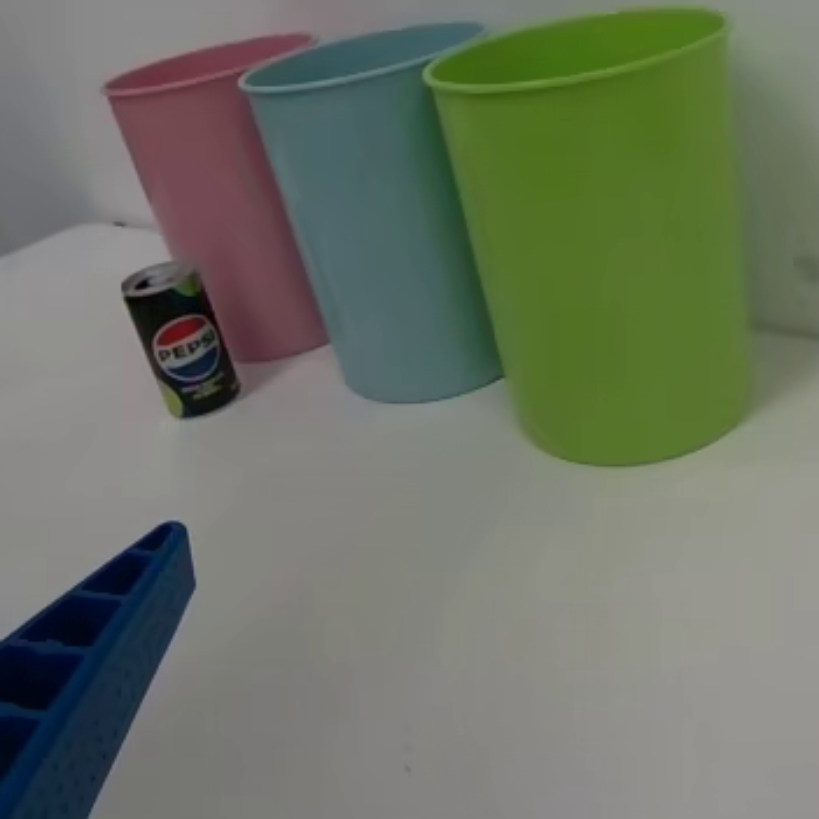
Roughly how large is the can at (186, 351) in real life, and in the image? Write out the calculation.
True size: about 11.2 cm
Edge pixels: (153, 267), (211, 412)
Apparent size = sqrt((211 - 153)^2 + (412 - 267)^2) = 156 px
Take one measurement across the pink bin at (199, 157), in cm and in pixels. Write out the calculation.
True size: about 26.4 cm
Edge pixels: (205, 50), (281, 356)
Apparent size = sqrt((281 - 205)^2 + (356 - 50)^2) = 315 px
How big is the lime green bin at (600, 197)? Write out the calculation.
True size: about 26.9 cm
Edge pixels: (572, 19), (627, 463)
Apparent size = sqrt((627 - 572)^2 + (463 - 19)^2) = 447 px
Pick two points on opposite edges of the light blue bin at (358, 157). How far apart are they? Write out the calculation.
True size: about 25.7 cm
Edge pixels: (360, 39), (378, 400)
Apparent size = sqrt((378 - 360)^2 + (400 - 39)^2) = 361 px
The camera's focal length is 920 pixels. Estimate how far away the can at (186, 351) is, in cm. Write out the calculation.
Distance = focal length * true size / apparent size = 920 * 11.2 / 156 = 66.1 cm
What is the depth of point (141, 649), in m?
0.129
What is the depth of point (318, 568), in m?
0.485
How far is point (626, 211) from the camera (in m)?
0.447
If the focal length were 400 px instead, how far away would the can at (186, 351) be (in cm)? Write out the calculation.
Distance = focal length * true size / apparent size = 400 * 11.2 / 156 = 28.7 cm
